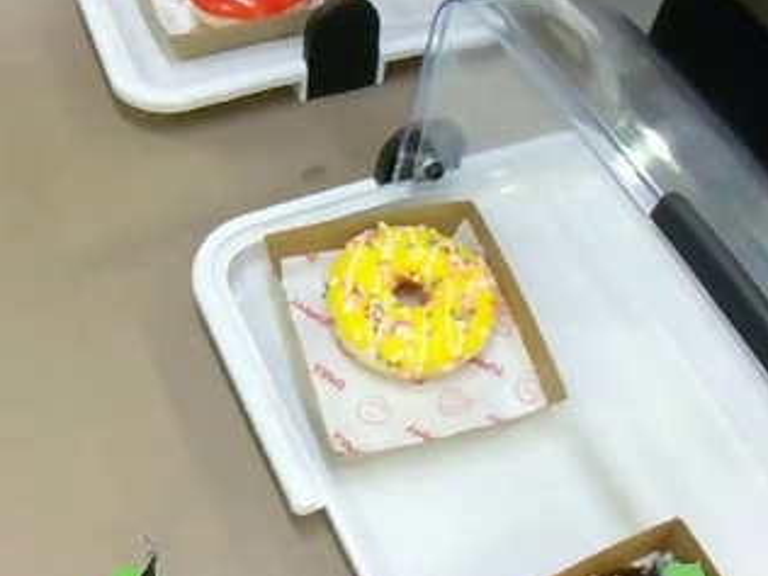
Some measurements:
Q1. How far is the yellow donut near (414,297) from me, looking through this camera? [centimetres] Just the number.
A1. 47.9

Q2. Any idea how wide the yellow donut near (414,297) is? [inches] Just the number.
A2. 3.6

